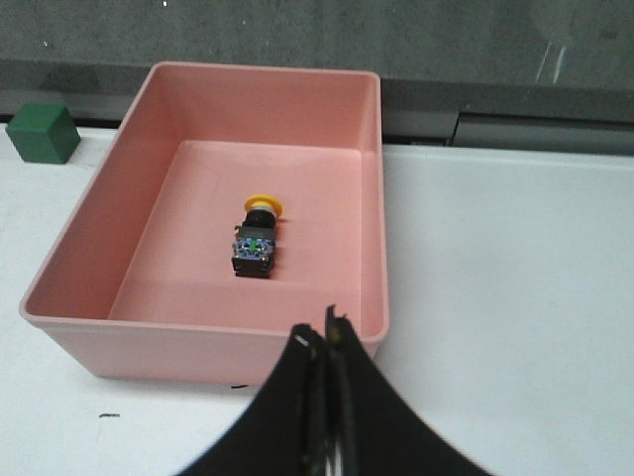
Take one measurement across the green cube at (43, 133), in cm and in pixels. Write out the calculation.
Physical span ≈ 6.4 cm
Opposite edges: (43, 104), (43, 163)
Apparent span = 163 - 104 = 59 px
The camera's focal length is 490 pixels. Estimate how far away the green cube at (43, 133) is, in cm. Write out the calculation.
Depth = focal length * physical span / apparent span = 490 * 6.4 / 59 = 53.2 cm
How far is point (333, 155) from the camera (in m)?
0.569
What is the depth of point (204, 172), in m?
0.545
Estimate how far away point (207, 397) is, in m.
0.380
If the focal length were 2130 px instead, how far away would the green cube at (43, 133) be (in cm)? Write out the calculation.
Depth = focal length * physical span / apparent span = 2130 * 6.4 / 59 = 231.1 cm
